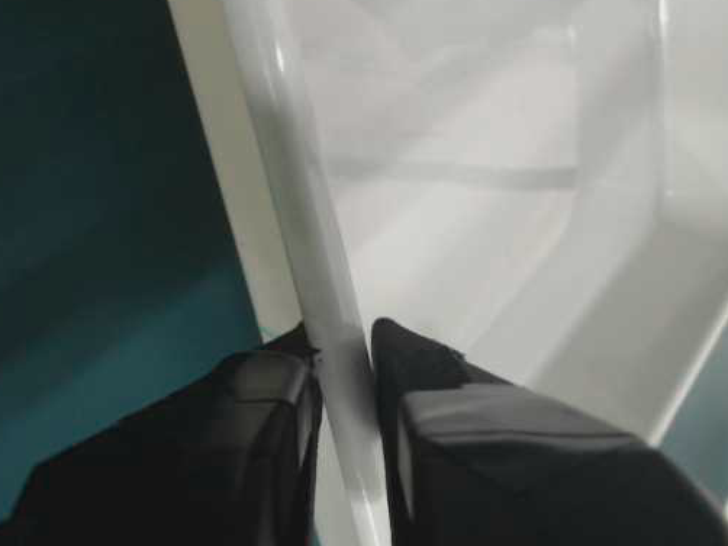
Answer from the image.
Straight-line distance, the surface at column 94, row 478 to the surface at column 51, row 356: 9.1 cm.
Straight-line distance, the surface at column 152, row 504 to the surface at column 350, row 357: 6.4 cm.
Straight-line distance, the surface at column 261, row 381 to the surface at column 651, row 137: 27.3 cm.
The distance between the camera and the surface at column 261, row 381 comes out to 12.1 cm.
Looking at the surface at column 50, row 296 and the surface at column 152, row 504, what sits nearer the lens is the surface at column 152, row 504.
